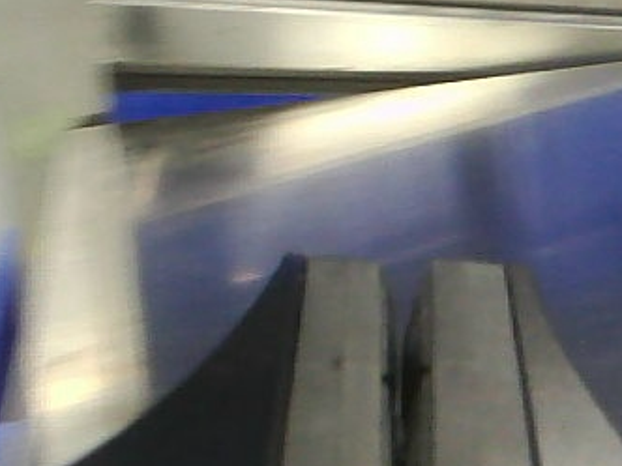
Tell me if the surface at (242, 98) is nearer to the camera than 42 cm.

No

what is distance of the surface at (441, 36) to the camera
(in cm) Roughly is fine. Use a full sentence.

In camera coordinates, the surface at (441, 36) has a depth of 62 cm.

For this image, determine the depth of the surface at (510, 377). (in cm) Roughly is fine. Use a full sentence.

The surface at (510, 377) lies at roughly 9 cm from the camera.

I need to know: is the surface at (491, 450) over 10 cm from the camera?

No

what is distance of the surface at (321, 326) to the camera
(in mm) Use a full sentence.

The surface at (321, 326) is at a depth of 101 mm.

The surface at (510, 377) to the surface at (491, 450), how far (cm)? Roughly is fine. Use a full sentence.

From the surface at (510, 377) to the surface at (491, 450) it is 1 cm.

